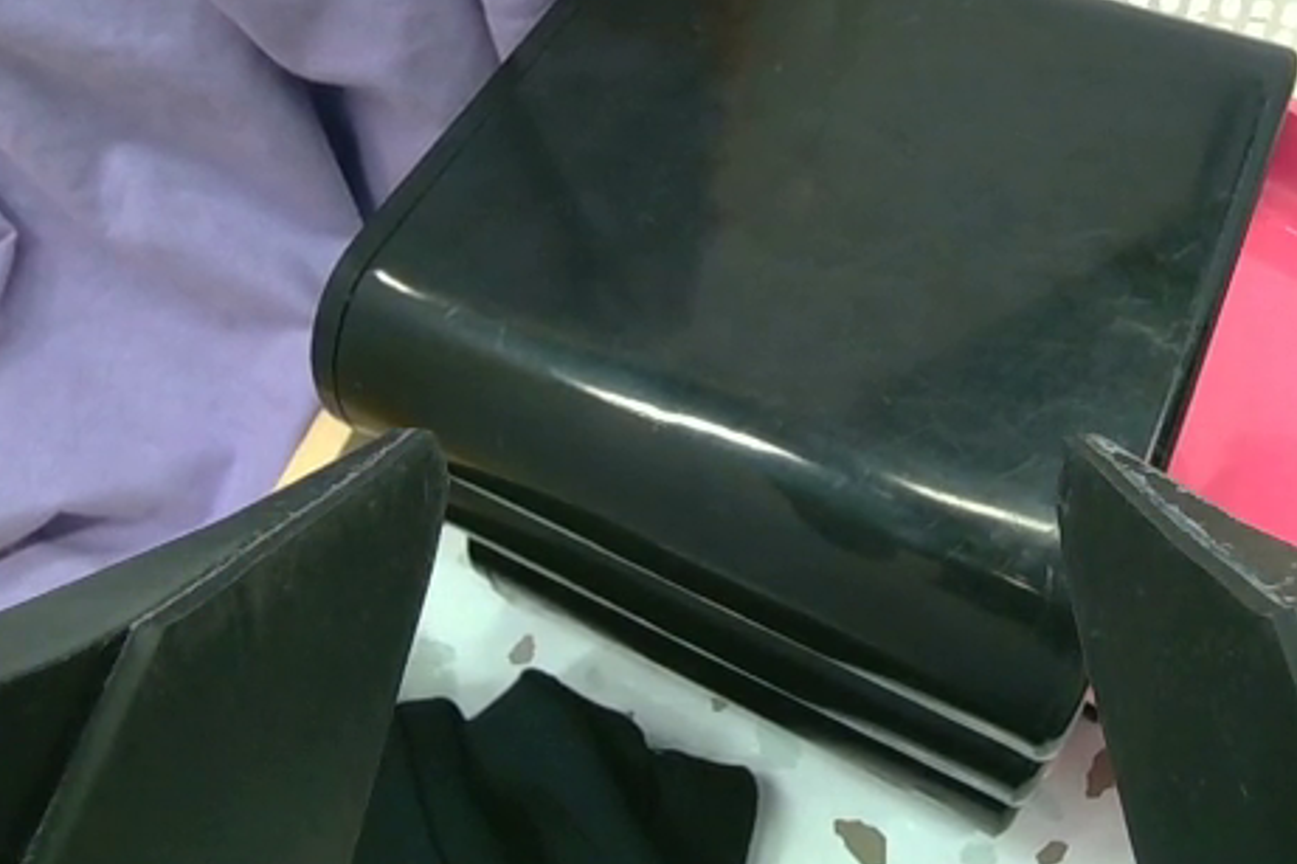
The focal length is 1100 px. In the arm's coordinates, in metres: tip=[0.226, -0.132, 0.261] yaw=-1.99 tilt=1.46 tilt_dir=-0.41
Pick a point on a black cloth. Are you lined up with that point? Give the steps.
Black cloth: at (524, 826)
Where the gripper would land if it went straight down: (845, 805)
Gap right in the picture ~ -0.087 m
Gap up in the picture ~ -0.015 m
Picture right, in the arm's axes = (cos(yaw), sin(yaw)) = (cos(-1.99), sin(-1.99)) = (-0.407, -0.913)
Picture up, in the arm's axes = (-sin(yaw), cos(yaw)) = (0.913, -0.407)
Move = gap right * picture right + gap up * picture up = -0.087 * (-0.407, -0.913) + (-0.015) * (0.913, -0.407) = (0.022, 0.086) m
Goal = tip + move = (0.226, -0.132) + (0.022, 0.086) = (0.248, -0.046) m
Distance to move = sqrt(0.022**2 + 0.086**2) = 0.089 m
Lined up (within 0.02 m)? 0.089 >= 0.02, so no
